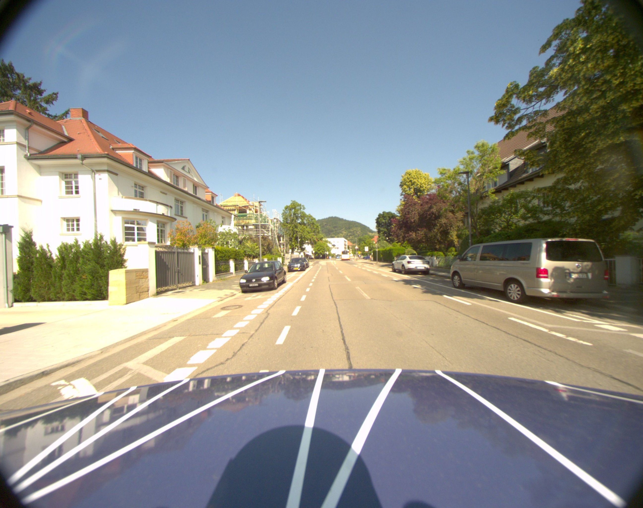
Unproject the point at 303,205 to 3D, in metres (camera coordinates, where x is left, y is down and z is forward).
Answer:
(5.45, -14.49, 64.50)

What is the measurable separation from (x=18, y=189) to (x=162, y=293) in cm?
1280

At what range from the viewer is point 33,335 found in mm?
5508

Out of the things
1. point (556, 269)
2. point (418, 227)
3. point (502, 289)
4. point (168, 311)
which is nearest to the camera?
point (556, 269)

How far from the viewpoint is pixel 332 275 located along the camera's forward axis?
19581 millimetres

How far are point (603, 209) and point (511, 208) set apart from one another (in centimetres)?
920

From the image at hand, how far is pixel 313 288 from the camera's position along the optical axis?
11625mm

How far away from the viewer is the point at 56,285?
28.1 ft

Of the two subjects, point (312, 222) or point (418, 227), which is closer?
point (418, 227)

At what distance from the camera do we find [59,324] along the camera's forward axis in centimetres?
643

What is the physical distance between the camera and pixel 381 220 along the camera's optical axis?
57941 millimetres

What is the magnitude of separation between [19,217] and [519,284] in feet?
83.6

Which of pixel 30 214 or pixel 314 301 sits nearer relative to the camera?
pixel 314 301

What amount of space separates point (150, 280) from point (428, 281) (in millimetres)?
14592

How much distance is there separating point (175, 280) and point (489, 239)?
61.8 feet

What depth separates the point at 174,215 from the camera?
21387 mm

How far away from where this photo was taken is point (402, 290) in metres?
10.5

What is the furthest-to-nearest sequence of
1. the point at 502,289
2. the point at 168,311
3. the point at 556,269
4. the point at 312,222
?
the point at 312,222 > the point at 168,311 > the point at 502,289 > the point at 556,269

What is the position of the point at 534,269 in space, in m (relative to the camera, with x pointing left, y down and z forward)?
(-5.84, 0.34, 6.21)

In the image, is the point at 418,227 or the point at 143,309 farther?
the point at 418,227

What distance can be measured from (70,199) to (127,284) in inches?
491

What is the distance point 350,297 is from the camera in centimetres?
902

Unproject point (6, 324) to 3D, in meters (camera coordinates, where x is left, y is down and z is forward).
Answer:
(9.24, 1.97, 6.60)
